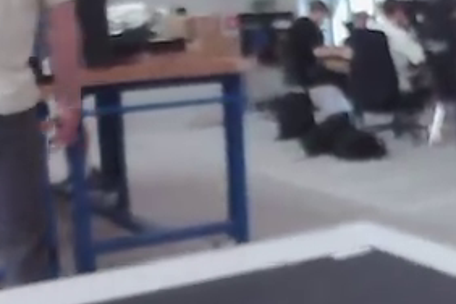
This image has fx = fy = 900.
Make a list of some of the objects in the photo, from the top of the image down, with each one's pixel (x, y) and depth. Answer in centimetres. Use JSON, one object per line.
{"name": "cardboard box", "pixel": [211, 36], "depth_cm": 330.3}
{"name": "black office chair", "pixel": [372, 81], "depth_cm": 611.9}
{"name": "black bag", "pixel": [295, 117], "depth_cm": 674.4}
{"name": "black bag", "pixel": [337, 136], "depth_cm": 633.5}
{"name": "dark backpack", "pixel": [354, 144], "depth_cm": 618.9}

